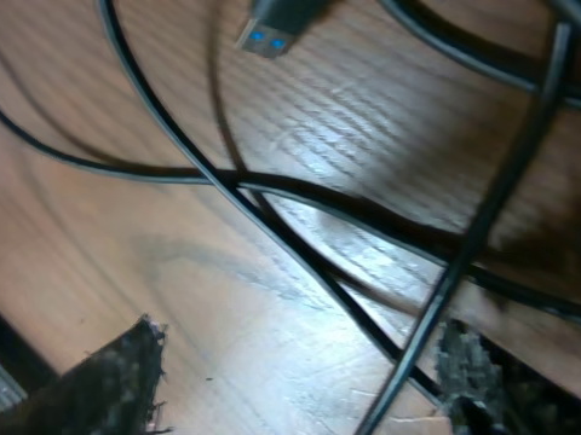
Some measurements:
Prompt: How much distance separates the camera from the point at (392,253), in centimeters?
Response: It's 11.6 cm away.

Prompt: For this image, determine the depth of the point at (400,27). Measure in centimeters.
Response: Around 9.4 cm.

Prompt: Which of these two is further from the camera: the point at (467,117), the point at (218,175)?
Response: The point at (218,175) is farther.

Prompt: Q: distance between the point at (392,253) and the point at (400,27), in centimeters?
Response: Best guess: 6.1 cm.

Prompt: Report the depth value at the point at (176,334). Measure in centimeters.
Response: The depth is 18.6 cm.

